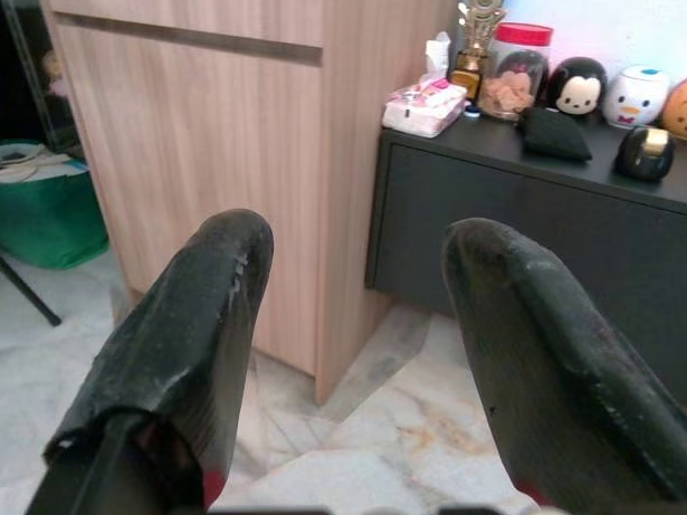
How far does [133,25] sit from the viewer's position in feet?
2.22

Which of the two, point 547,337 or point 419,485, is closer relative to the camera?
point 547,337

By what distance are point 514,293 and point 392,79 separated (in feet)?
2.40

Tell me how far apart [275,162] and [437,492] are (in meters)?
0.64

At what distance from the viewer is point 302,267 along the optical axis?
0.76 meters

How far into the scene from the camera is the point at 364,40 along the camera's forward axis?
0.61 m

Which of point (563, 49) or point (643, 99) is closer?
point (643, 99)

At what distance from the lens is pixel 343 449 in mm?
865

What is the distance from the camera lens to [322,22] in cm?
52.6

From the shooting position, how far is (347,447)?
87.0cm

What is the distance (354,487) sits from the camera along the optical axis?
0.81 m

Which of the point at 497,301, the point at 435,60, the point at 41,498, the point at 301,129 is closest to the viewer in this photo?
the point at 41,498

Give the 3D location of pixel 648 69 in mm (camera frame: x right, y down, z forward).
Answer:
(554, -341, 809)

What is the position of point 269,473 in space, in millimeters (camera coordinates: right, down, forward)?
(-135, 392, 820)

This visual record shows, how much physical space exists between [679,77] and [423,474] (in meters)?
0.89

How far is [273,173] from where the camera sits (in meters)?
0.68

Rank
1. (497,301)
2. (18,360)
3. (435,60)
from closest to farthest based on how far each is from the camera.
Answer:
(497,301)
(435,60)
(18,360)

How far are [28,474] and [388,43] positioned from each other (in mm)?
957

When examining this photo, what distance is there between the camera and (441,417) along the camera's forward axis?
0.94 metres

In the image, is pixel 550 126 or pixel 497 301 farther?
pixel 550 126

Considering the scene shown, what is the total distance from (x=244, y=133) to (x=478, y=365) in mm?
647

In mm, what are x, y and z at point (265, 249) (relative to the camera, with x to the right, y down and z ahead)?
(-16, -2, 89)

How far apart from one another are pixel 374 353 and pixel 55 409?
0.68 metres
